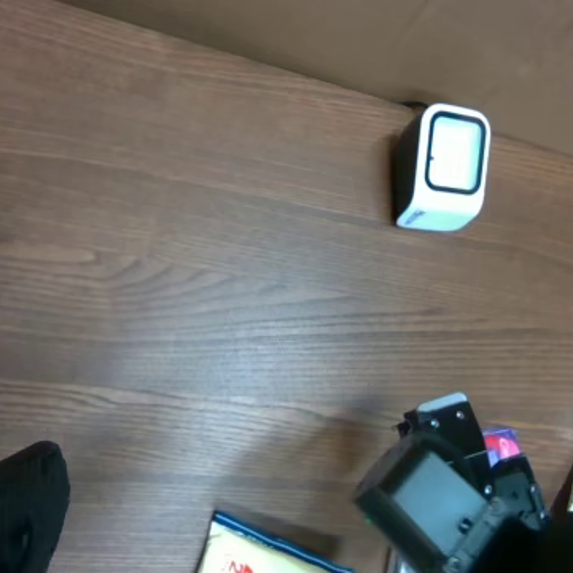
[request] Which way, right or left, should the white barcode scanner be shifted to be centred horizontally in the image?
[reply] Left.
[request] Is the white barcode scanner under 20 cm wide? Write 1 for yes and 0 for no.
[reply] 1
